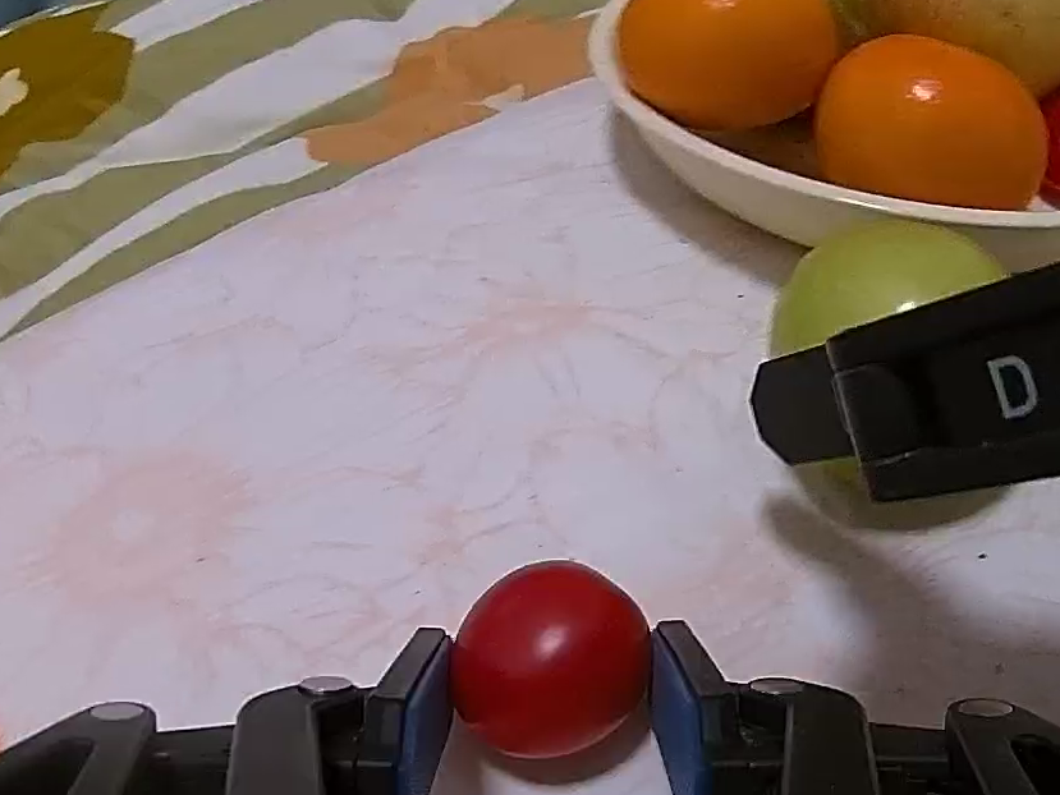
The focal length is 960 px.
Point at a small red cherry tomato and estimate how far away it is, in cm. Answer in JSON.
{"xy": [551, 651], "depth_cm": 13.9}
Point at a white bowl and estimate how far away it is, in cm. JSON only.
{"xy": [799, 206], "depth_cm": 21.5}
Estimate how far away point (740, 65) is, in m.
0.220
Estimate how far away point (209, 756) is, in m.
0.098
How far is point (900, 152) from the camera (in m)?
0.205
